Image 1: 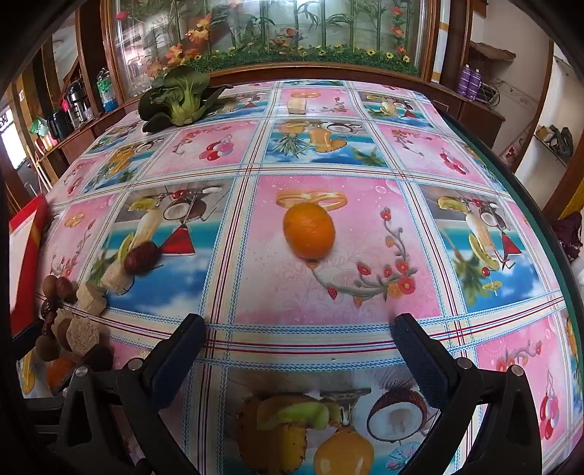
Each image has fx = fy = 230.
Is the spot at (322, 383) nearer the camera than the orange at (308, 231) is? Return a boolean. True
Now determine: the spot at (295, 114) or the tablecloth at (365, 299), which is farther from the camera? The spot at (295, 114).
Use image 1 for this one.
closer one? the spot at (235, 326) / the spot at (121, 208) The spot at (235, 326).
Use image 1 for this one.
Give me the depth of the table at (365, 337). 10.9 cm.
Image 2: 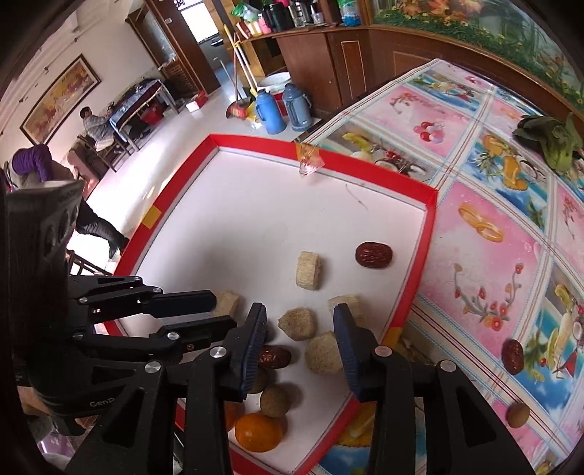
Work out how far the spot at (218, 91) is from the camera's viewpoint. 257.6 cm.
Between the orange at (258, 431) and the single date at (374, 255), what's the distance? 14.7 cm.
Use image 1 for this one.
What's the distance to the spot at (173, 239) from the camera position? 14.9 cm.
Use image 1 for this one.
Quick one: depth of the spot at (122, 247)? 14.5 cm.
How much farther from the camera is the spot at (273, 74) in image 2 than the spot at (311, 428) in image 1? 139.9 cm.
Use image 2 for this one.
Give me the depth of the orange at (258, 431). 11.0 cm.
